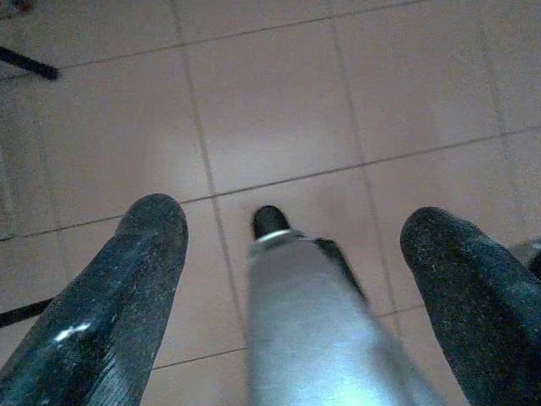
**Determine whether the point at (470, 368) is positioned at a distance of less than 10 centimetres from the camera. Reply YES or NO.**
YES

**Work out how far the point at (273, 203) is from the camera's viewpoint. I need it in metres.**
0.646

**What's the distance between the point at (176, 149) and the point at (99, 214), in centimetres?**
18.3

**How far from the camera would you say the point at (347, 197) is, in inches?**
25.7

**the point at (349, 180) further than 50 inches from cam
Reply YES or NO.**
NO

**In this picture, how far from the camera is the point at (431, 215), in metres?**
0.090

